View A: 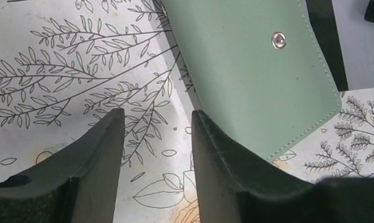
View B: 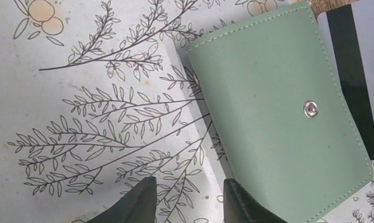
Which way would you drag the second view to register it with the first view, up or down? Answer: up
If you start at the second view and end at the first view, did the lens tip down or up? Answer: down
